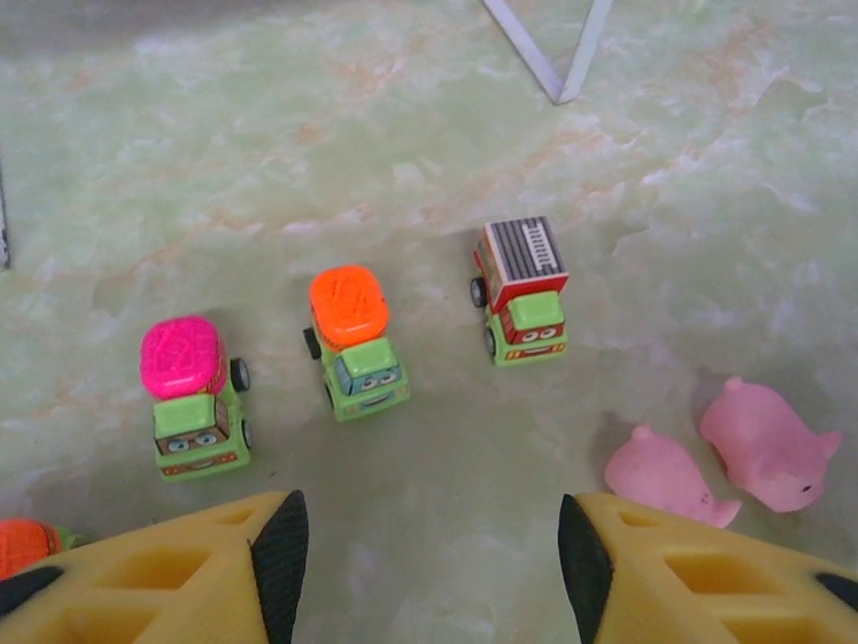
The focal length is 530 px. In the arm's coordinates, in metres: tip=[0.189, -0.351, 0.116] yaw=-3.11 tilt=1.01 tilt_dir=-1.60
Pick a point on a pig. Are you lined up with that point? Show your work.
Pig: at (775, 459)
Going straight down, the gripper lands at: (405, 543)
Gap right in the picture: about 0.126 m
Gap up in the picture: about 0.027 m
Picture right, in the arm's axes = (cos(yaw), sin(yaw)) = (cos(-3.11), sin(-3.11)) = (-1.000, -0.032)
Picture up, in the arm's axes = (-sin(yaw), cos(yaw)) = (0.032, -1.000)
Move = gap right * picture right + gap up * picture up = 0.126 * (-1.000, -0.032) + 0.027 * (0.032, -1.000) = (-0.125, -0.031) m
Target = tip + move = (0.189, -0.351) + (-0.125, -0.031) = (0.064, -0.382) m
Distance to move = sqrt((-0.125)^2 + (-0.031)^2) = 0.129 m
Lined up (within 0.02 m)? 0.129 >= 0.02, so no
